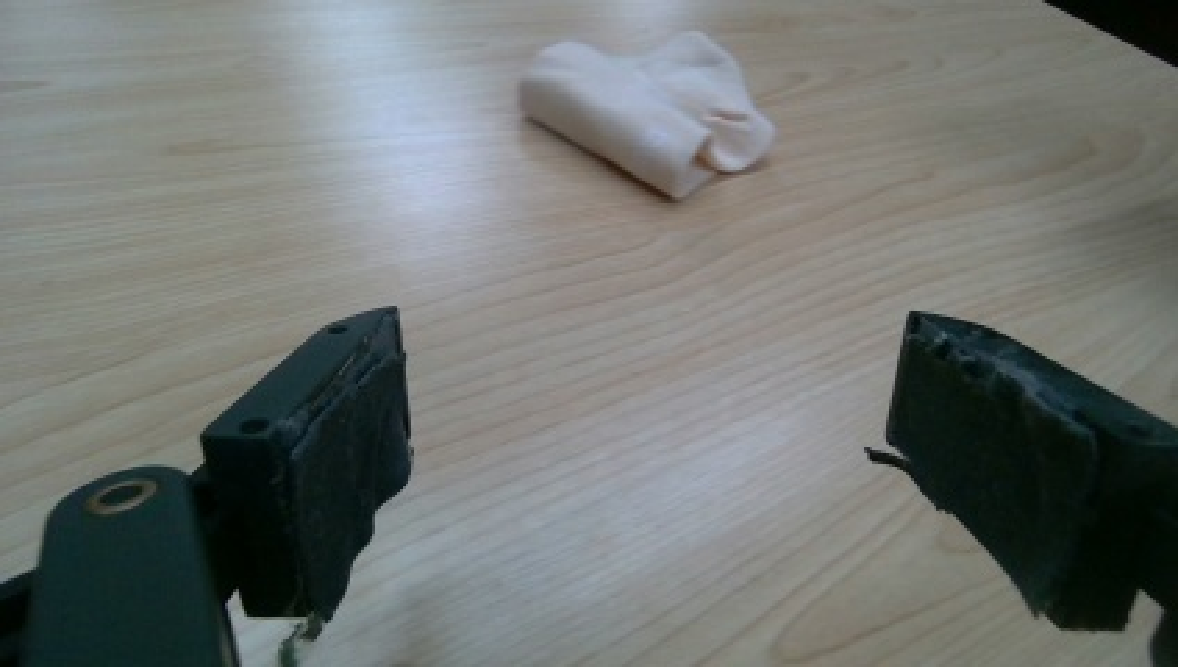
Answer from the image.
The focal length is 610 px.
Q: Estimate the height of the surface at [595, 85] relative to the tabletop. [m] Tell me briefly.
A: It's 0.023 m up.
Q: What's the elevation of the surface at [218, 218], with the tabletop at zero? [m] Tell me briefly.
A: Its height is 0.000 m.
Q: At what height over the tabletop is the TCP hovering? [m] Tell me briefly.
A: The tips are 0.051 m up.
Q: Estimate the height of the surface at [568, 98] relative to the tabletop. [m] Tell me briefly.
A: Its height is 0.019 m.
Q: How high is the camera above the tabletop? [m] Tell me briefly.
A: The camera is at 0.140 m.
